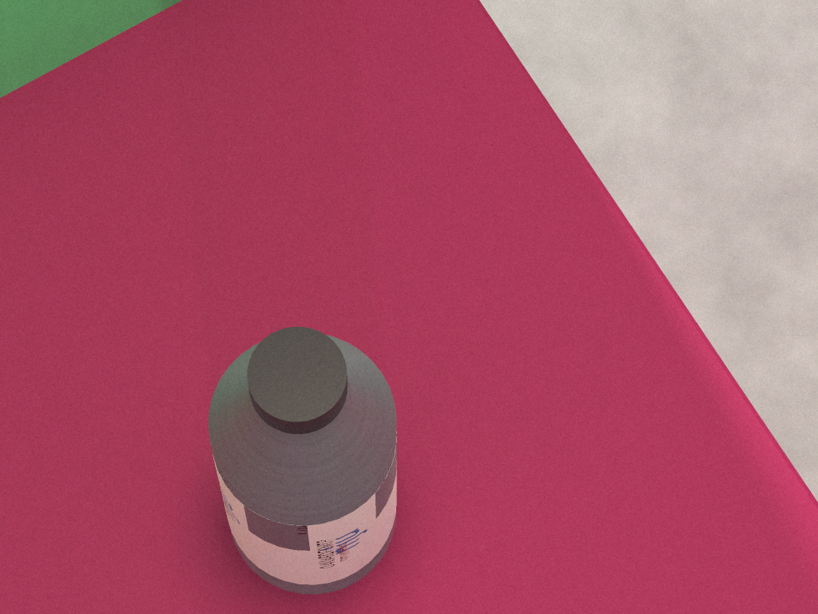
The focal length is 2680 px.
Operator: What's the distance from my viewpoint to the spot at (692, 497)? Tell me briefly.
Robot: About 95.9 centimeters from the camera.
Operator: What's the distance from my viewpoint to the bottle at pixel (306, 460)? Tell me briefly.
Robot: About 82.5 centimeters from the camera.
Operator: What's the distance from my viewpoint to the spot at (260, 490)? Tell me briefly.
Robot: About 83.8 centimeters from the camera.
Operator: What's the distance from my viewpoint to the spot at (705, 280)? Tell me briefly.
Robot: About 162.9 centimeters from the camera.
Operator: What's the distance from my viewpoint to the spot at (445, 335)? Tell me briefly.
Robot: About 97.9 centimeters from the camera.
